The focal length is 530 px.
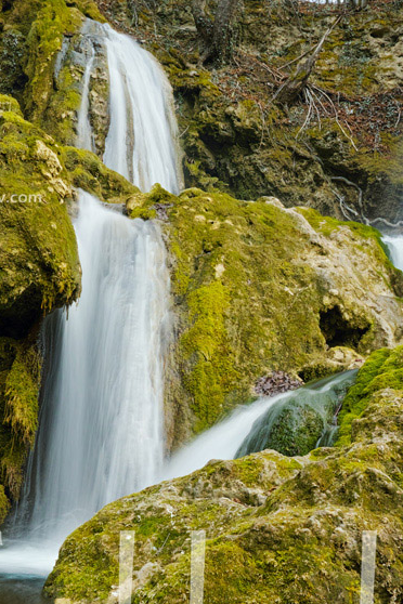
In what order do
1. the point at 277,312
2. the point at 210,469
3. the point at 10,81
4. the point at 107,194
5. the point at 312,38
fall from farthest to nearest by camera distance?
the point at 312,38 → the point at 10,81 → the point at 107,194 → the point at 277,312 → the point at 210,469

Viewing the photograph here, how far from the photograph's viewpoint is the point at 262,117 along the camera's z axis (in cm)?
1420

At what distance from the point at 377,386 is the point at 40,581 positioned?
296 cm

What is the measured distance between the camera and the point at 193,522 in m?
2.74

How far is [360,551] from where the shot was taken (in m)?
1.92

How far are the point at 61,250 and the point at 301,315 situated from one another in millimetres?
3500

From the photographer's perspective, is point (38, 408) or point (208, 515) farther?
point (38, 408)

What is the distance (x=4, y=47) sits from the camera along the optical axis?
46.0ft

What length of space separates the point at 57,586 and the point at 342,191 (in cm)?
1460

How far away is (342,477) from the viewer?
225 centimetres

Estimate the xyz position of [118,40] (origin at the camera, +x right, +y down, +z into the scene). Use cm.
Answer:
(-220, -693, 1501)

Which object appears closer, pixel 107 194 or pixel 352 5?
pixel 107 194

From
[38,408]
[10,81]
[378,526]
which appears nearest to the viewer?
[378,526]

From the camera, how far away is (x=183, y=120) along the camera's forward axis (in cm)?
1439

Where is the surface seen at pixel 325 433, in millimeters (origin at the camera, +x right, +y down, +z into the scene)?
(1136, 1208, 4782)

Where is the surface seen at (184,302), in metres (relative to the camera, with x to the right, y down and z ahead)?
(-0.22, 0.02, 7.20)

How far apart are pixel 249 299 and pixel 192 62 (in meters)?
11.0

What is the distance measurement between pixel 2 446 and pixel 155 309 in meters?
2.59

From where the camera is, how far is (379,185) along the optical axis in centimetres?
1575

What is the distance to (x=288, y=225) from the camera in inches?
344

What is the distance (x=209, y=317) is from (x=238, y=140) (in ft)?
27.9

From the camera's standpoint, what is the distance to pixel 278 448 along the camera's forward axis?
4905mm

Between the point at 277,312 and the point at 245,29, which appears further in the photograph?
the point at 245,29
